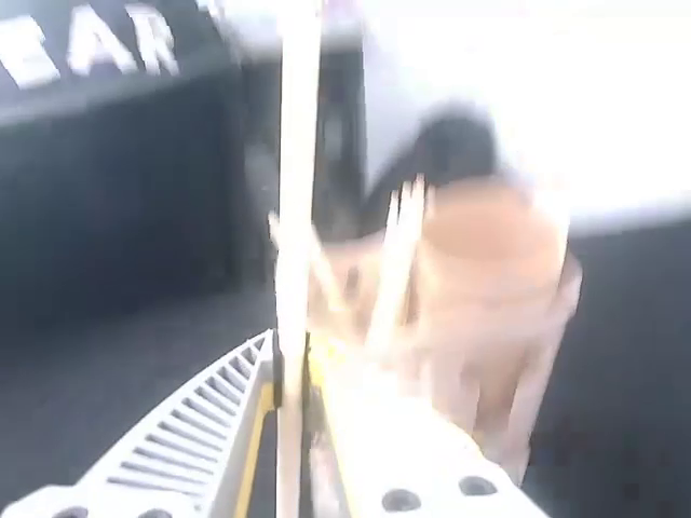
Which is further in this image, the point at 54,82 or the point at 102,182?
the point at 54,82

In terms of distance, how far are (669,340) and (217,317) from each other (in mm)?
429

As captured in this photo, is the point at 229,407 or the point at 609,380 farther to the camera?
the point at 609,380

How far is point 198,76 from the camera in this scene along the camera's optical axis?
497mm

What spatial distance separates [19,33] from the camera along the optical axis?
59.0 cm

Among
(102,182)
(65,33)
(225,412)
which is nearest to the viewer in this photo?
(225,412)

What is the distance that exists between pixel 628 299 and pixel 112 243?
1.785 ft

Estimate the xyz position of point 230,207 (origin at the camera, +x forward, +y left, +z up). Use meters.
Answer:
(0.597, 0.125, 0.054)

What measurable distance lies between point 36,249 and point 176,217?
14.4 centimetres

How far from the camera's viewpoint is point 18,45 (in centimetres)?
59.1

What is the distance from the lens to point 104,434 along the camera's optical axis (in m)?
0.40

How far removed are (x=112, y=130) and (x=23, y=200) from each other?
0.362 ft

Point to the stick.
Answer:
(297,162)

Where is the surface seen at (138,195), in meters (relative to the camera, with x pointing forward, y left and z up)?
(0.533, 0.210, 0.061)

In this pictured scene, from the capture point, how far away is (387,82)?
100.4 centimetres

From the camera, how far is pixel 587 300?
19.57 inches

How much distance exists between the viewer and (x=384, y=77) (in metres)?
1.00

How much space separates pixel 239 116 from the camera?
54.4 centimetres
